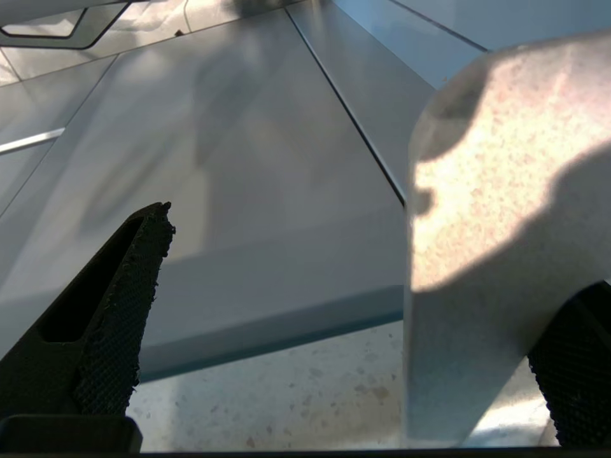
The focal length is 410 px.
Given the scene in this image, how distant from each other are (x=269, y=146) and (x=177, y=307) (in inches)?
6.29

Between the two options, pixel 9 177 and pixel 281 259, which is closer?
pixel 281 259

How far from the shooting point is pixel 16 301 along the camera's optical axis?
0.781 ft

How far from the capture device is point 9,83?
733 mm

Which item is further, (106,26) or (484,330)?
(106,26)

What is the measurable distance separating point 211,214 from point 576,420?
0.23 m

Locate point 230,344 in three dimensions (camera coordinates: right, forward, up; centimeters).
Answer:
(-3.5, 18.7, -5.3)

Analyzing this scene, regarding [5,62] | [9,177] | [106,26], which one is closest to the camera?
[9,177]

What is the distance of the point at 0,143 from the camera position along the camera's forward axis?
18.22 inches

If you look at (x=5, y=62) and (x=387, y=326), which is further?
(x=5, y=62)

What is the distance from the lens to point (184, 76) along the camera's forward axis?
1.680 feet

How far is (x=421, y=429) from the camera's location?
11.3 cm

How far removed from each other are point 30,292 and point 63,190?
12.6 cm

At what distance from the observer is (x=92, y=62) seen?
2.267 feet

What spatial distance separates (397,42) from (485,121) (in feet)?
1.28

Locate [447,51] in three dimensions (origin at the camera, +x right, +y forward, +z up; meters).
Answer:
(0.102, 0.305, 0.130)

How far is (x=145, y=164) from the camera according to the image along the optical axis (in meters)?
0.34

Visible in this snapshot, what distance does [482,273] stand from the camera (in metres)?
0.07

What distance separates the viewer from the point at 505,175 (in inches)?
2.63

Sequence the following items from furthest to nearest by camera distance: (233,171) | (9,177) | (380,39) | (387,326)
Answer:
(380,39)
(9,177)
(233,171)
(387,326)

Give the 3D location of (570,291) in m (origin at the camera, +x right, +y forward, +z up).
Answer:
(0.050, 0.080, -0.012)

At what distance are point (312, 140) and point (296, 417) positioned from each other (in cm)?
22.6

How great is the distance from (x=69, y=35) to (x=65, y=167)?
311 millimetres
